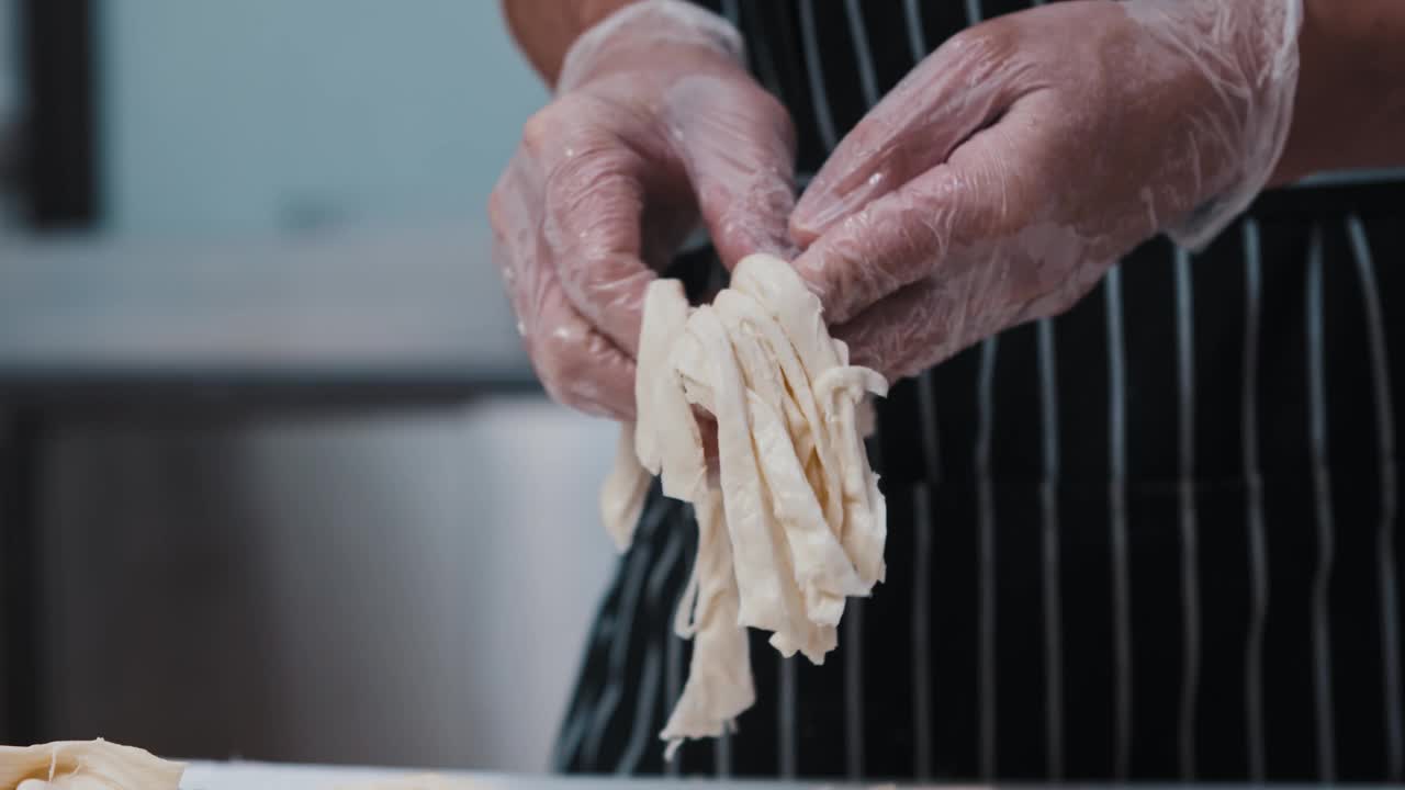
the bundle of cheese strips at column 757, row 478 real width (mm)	98
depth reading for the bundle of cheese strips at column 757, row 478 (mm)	715
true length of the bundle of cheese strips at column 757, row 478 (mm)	165
